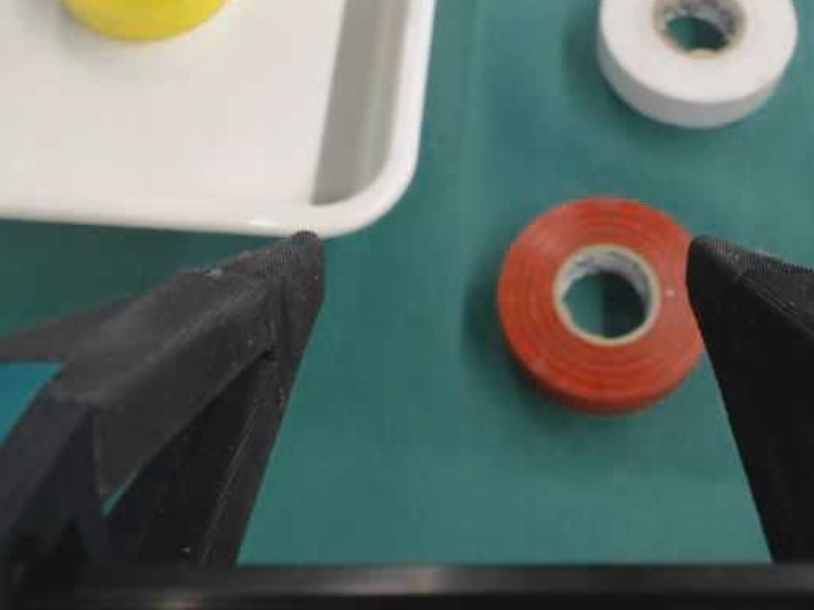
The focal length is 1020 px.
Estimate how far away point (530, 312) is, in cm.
34.7
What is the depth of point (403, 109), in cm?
35.4
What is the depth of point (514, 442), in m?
0.347
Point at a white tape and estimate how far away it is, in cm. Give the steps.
Position in the image: (697, 84)
Endpoints: (601, 11), (791, 58)
Size in pixels = sqrt((791 - 601)^2 + (58 - 11)^2) = 196 px
Actual size: about 7.5 cm
Distance = focal length * actual size / size in pixels = 1020 * 7.5 / 196 = 39.0 cm
